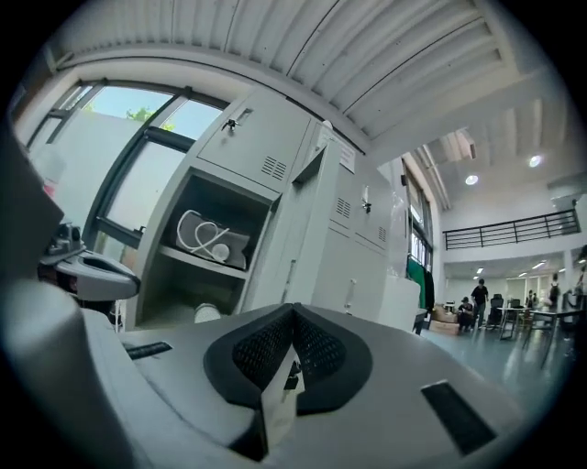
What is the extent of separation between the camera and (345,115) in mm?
1208

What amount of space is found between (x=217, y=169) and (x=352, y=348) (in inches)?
16.01

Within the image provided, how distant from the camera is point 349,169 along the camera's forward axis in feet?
1.794

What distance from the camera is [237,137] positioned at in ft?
1.128

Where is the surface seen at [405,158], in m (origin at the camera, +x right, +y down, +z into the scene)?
(3.007, -2.040, 2.816)

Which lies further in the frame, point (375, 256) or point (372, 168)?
point (372, 168)

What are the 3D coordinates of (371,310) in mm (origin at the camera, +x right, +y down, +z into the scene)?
(349, 340, 519)

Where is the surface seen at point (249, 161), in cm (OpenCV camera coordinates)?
(-12.1, -20.5, 35.4)

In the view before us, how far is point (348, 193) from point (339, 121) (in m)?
1.215

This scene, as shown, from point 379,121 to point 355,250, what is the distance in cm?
162.1

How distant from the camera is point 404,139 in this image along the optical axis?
3.390 ft

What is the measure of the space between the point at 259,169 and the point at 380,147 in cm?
164.1

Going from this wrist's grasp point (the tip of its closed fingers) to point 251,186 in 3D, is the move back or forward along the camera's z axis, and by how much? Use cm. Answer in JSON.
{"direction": "forward", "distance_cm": 24.4}

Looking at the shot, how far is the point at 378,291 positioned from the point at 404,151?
1532mm

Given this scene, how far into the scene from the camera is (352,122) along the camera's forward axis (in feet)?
4.134

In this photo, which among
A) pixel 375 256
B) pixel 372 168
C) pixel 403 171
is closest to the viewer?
pixel 375 256

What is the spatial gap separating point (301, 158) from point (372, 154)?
1.437 m

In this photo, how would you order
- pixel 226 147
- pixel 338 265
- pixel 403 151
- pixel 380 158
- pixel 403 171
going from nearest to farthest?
1. pixel 226 147
2. pixel 338 265
3. pixel 403 151
4. pixel 380 158
5. pixel 403 171

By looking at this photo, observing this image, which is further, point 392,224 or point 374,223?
point 392,224

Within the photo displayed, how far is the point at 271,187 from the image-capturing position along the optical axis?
37.5cm

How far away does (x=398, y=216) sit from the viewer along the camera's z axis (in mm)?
913

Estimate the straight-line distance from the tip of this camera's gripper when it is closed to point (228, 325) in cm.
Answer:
5.1

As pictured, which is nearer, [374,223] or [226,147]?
[226,147]

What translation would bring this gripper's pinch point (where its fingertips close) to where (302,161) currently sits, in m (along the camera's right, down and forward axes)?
(0.038, -0.298, 0.329)

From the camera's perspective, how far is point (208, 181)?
0.333 meters

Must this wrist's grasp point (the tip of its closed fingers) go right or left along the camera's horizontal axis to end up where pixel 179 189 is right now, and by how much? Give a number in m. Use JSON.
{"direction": "left", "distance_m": 0.274}

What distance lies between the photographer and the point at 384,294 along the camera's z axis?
576 mm
